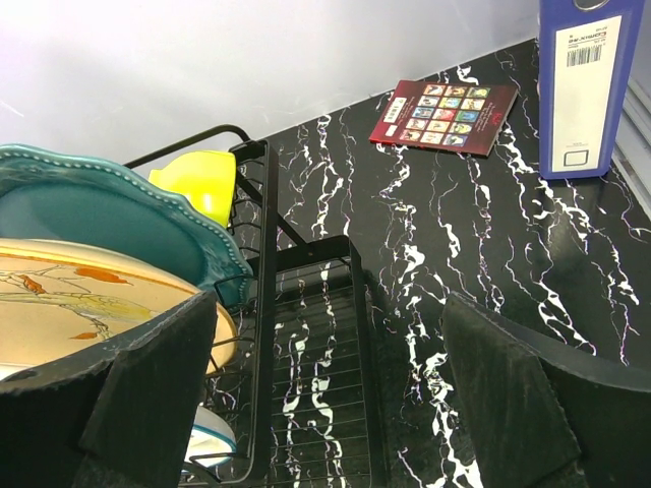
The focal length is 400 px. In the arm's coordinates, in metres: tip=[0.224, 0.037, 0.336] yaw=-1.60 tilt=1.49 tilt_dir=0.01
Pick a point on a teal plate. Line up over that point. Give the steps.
Teal plate: at (86, 200)
Going straight down, the gripper lands at: (460, 439)
Error right in the image ≈ -0.145 m
Error up in the image ≈ 0.086 m
Image right, in the arm's axes = (cos(yaw), sin(yaw)) = (cos(-1.60), sin(-1.60)) = (-0.029, -1.000)
Image up, in the arm's axes = (-sin(yaw), cos(yaw)) = (1.000, -0.029)
Move = error right × image right + error up × image up = -0.145 × (-0.029, -1.000) + 0.086 × (1.000, -0.029) = (0.090, 0.143) m
Target = tip + move = (0.224, 0.037) + (0.090, 0.143) = (0.314, 0.180) m
Distance to move = √(0.090² + 0.143²) = 0.169 m
Lined up already (within 0.02 m)? 0.169 ≥ 0.02, so no
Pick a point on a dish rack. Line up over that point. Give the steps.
Dish rack: at (297, 395)
Going straight down, the gripper lands at: (460, 439)
Error right in the image ≈ -0.182 m
Error up in the image ≈ 0.061 m
Image right, in the arm's axes = (cos(yaw), sin(yaw)) = (cos(-1.60), sin(-1.60)) = (-0.029, -1.000)
Image up, in the arm's axes = (-sin(yaw), cos(yaw)) = (1.000, -0.029)
Move = error right × image right + error up × image up = -0.182 × (-0.029, -1.000) + 0.061 × (1.000, -0.029) = (0.066, 0.180) m
Target = tip + move = (0.224, 0.037) + (0.066, 0.180) = (0.290, 0.217) m
Distance to move = √(0.066² + 0.180²) = 0.192 m
Lined up already (within 0.02 m)? 0.192 ≥ 0.02, so no
